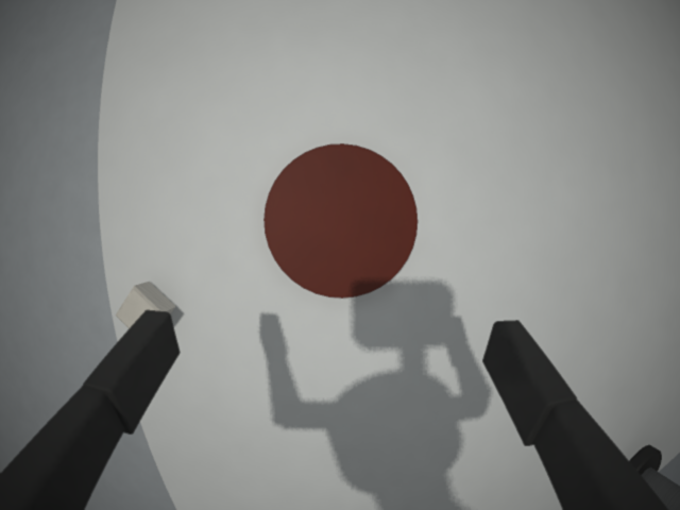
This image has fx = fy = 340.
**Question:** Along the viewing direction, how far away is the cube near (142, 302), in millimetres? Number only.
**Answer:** 156

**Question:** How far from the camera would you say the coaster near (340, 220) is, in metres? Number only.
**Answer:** 0.184

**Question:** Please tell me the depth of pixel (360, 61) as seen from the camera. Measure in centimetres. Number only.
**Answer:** 18.4

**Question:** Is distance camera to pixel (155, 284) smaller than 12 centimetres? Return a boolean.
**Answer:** False

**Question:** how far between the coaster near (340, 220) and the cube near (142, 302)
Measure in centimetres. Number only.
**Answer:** 11.7

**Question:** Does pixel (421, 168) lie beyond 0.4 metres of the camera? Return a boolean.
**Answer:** False

